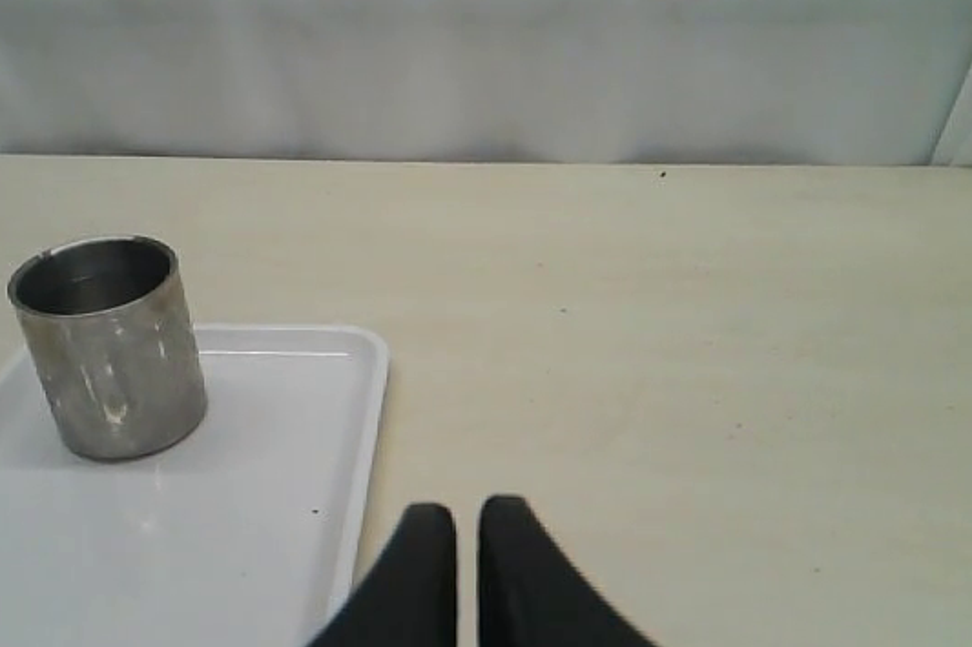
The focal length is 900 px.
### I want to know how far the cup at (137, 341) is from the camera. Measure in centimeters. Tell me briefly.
The camera is separated from the cup at (137, 341) by 37.7 centimeters.

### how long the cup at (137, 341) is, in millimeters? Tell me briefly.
The longest visible dimension of the cup at (137, 341) is 101 millimeters.

